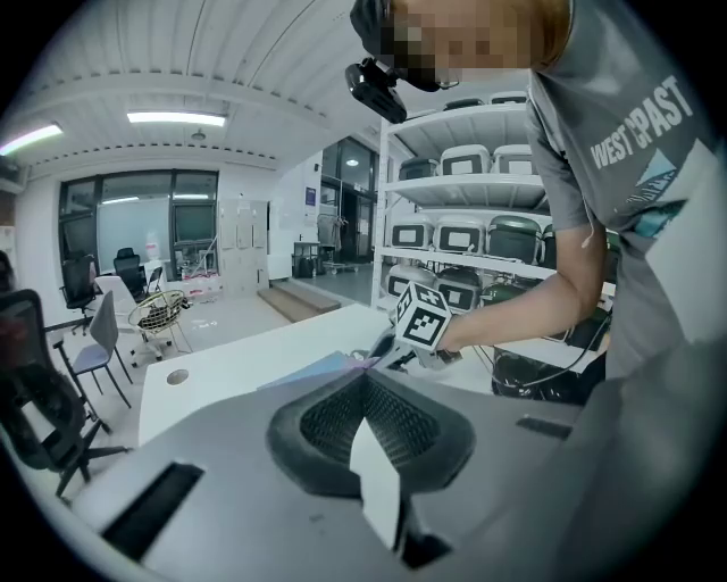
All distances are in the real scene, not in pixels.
From point (432, 372) to point (367, 273) it is 4.14 m.
From the camera, point (367, 273) is more distant than point (439, 294) by 4.20 m.
The camera's distance to point (343, 252) is greater than its distance to point (300, 285) by 2.31 m.
Comparing point (432, 372) with point (361, 138), the object at greater depth is point (361, 138).
Seen from the camera, point (479, 374) lies at a depth of 0.36 m.
Between point (479, 374) and point (343, 252), the distance is 5.34 m.
